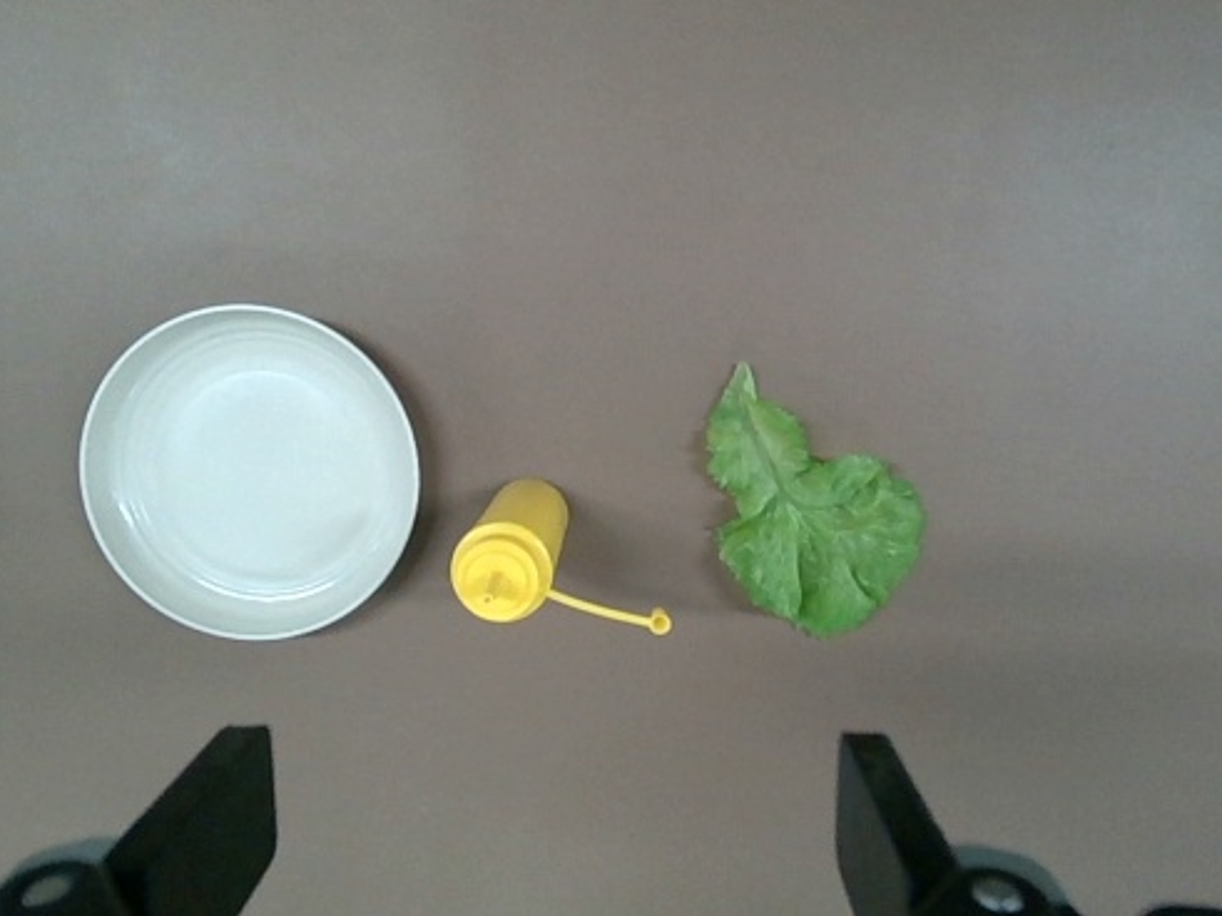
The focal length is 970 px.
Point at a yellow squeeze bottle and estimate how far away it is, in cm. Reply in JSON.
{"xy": [503, 563], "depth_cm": 43.2}
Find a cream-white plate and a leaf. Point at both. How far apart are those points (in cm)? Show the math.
Cream-white plate: at (250, 449), depth: about 57.9 cm
Leaf: at (817, 543), depth: about 57.0 cm
Difference across the image: about 34.4 cm
Depth difference = 57.9 - 57.0 = 0.9 cm
Total distance = sqrt(difference across the image^2 + depth difference^2) = sqrt(34.4^2 + 0.9^2) = 34.4 cm
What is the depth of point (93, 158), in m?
0.56
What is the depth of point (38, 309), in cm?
57.5
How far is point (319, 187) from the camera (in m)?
0.57
